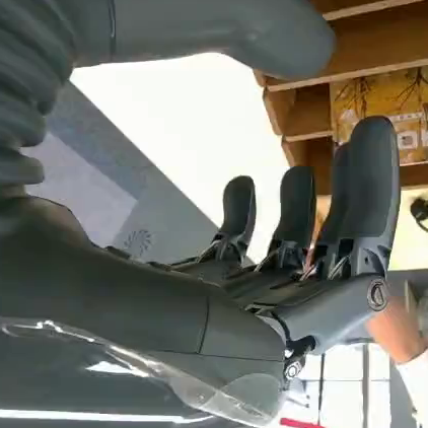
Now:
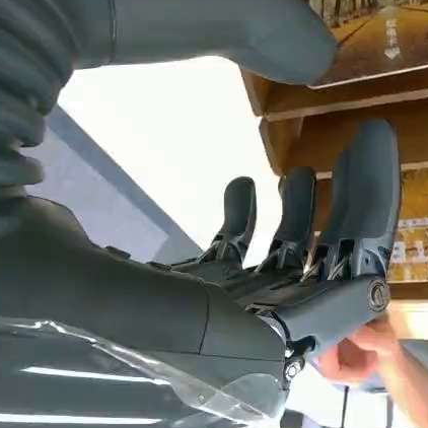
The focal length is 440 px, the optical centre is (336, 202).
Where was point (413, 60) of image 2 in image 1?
out of view
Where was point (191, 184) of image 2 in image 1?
[168, 124]
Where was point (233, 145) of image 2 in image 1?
[209, 83]
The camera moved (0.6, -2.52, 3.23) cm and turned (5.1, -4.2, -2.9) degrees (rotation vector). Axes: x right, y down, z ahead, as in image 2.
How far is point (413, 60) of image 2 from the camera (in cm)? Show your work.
In image 1: out of view, so can't triangulate
Estimated depth ≈ 12.1 cm
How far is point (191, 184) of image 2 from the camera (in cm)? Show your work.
In image 1: (168, 124)
Lens distortion: small
With the camera's turn undone = (168, 124) rotated by (-5.1, 4.2, 2.9) degrees = (209, 158)
Disparity in y = 158 - 184 = -26 px
Pixels from centre = 158 - 202 = -44 px
Depth = (focal length · move down - pixels from centre · move ahead) / disparity = (440 · (-2.52) - (-44) · 3.23) / (-26) = (-1108.8 - (-142.12)) / (-26) = -966.68 / (-26) = 37.2 cm
